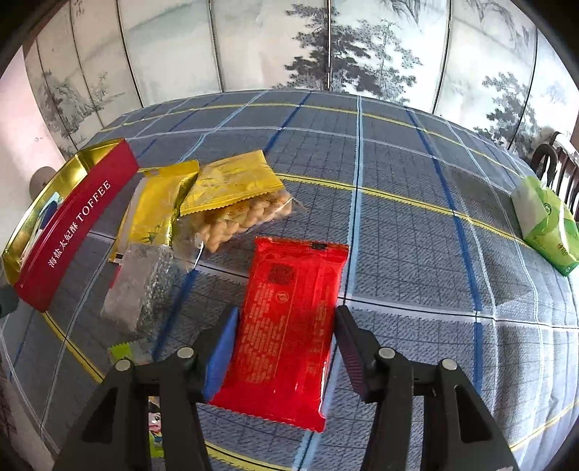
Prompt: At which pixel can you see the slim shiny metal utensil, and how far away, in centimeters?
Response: This photo doesn't show any slim shiny metal utensil.

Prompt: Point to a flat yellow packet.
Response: 155,209

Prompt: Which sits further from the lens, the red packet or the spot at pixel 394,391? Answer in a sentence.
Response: Between the spot at pixel 394,391 and the red packet, the one lying at greater depth is the red packet.

